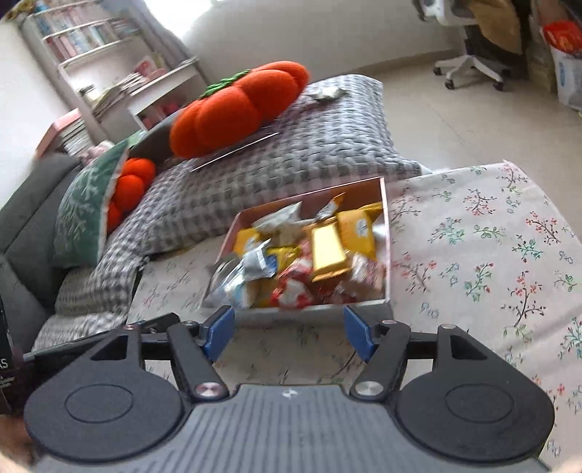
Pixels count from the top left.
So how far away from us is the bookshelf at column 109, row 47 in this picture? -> 1309 mm
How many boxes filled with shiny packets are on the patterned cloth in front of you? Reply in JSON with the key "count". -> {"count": 1}
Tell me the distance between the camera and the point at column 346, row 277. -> 260 mm
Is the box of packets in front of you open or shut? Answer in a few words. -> Open at the top.
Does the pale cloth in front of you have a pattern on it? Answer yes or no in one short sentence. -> Yes, it has a small plant-like pattern.
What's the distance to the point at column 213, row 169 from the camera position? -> 583 mm
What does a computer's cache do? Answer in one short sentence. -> It keeps frequently used data close at hand so it can be reached faster.
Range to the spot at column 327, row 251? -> 286 mm
